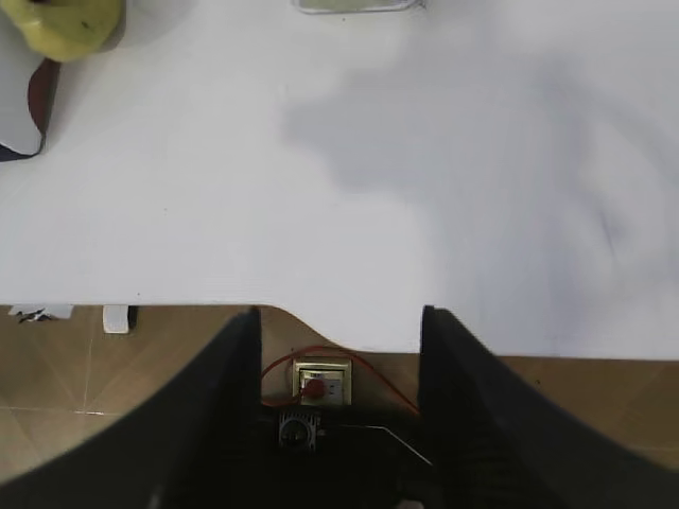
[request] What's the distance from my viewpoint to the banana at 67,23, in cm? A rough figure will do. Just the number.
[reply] 30
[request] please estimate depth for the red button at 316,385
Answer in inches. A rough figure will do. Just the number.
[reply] 40
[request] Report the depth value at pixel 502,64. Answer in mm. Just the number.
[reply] 291
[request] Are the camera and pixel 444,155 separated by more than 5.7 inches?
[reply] Yes
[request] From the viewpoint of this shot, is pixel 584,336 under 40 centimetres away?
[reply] Yes
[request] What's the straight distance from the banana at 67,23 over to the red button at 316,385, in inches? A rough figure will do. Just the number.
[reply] 33
